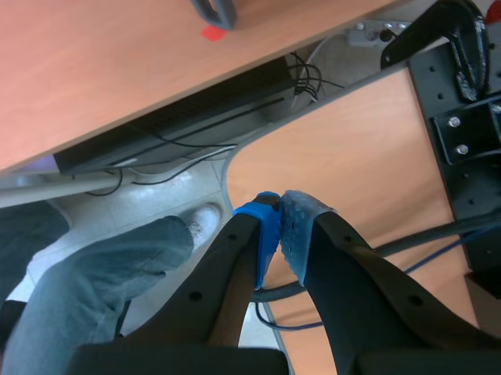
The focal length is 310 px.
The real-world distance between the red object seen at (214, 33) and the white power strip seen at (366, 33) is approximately 83 cm.
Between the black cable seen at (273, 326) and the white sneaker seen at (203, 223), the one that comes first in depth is the black cable.
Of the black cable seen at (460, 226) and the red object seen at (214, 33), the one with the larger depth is the red object.
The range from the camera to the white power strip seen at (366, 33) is 100 cm.
